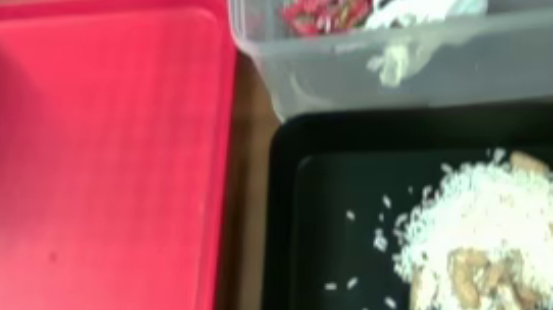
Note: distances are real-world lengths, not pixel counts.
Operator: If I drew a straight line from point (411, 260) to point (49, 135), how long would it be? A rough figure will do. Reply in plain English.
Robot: It's about 28 centimetres.
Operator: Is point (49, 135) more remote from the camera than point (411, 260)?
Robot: yes
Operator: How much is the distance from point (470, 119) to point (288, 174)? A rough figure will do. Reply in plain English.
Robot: Close to 12 centimetres.
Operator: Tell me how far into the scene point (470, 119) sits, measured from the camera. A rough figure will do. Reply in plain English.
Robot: Approximately 41 centimetres.
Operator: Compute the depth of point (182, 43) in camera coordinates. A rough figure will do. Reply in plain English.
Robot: It's roughly 51 centimetres from the lens.
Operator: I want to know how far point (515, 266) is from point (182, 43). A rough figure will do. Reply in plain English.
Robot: I'd say 28 centimetres.
